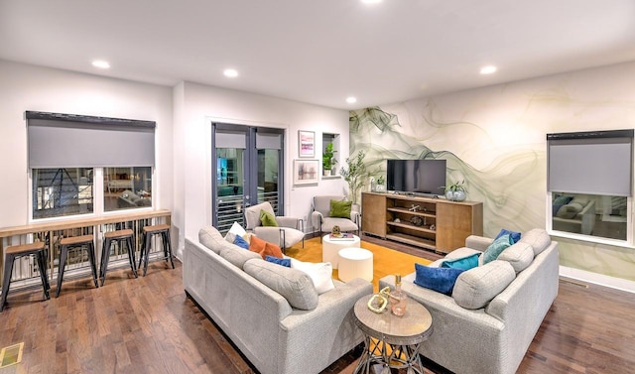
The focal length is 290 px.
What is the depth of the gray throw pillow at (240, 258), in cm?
267.0
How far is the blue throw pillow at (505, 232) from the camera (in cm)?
335.2
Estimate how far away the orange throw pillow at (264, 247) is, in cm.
302.9
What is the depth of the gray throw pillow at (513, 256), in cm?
257.2
